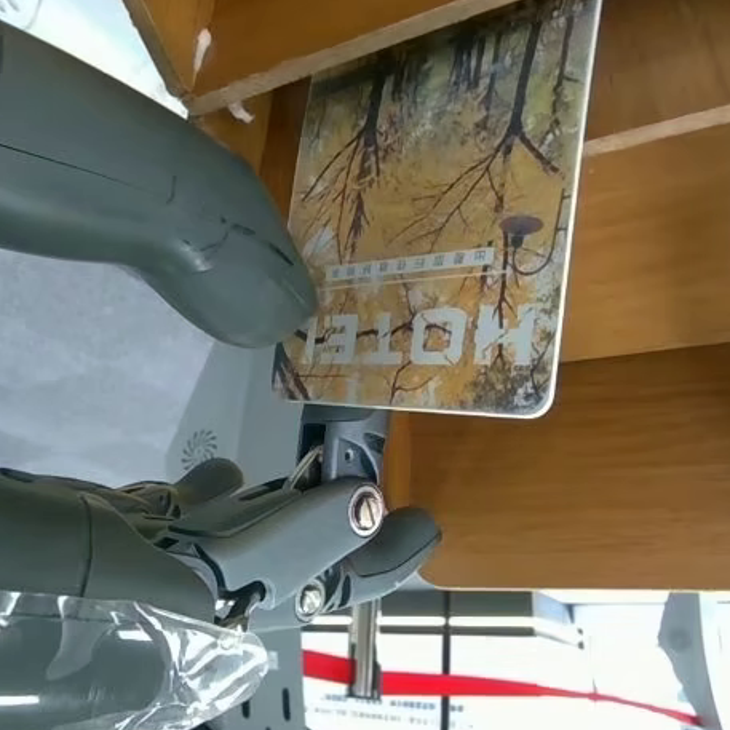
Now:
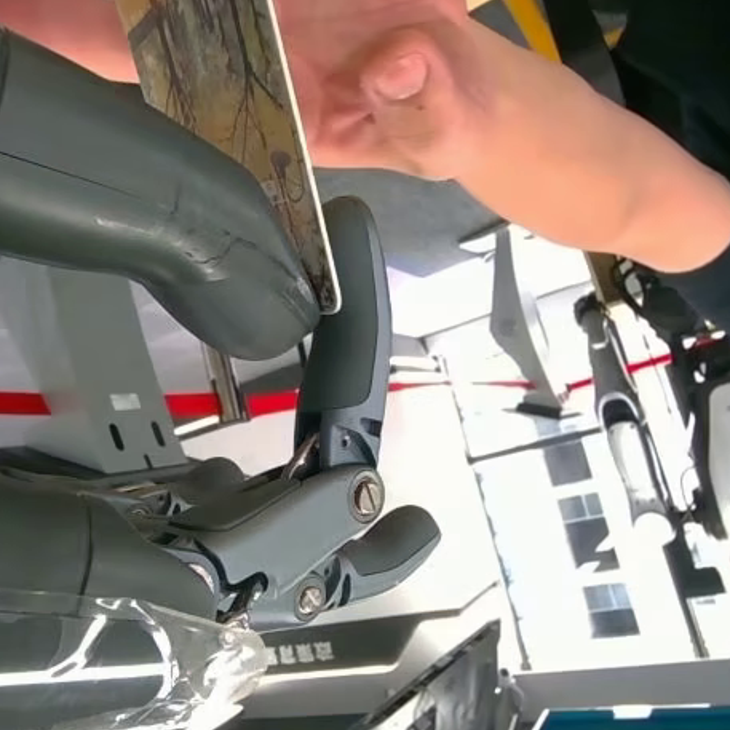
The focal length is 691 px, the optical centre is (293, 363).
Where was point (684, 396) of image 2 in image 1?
out of view
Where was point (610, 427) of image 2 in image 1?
out of view
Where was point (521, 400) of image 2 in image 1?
out of view
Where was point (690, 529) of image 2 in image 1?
out of view
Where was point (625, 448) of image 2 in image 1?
out of view
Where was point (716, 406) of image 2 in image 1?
out of view
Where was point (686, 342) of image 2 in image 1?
out of view
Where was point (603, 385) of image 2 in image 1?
out of view
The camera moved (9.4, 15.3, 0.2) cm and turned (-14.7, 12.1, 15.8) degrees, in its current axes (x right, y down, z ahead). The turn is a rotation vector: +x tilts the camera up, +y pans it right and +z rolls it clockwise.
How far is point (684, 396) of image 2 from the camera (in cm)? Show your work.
Match in image 1: out of view, so can't triangulate
Depth by eye ≈ 170.8 cm
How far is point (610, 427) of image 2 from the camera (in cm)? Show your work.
Match in image 1: out of view, so can't triangulate
Depth by eye ≈ 173.2 cm
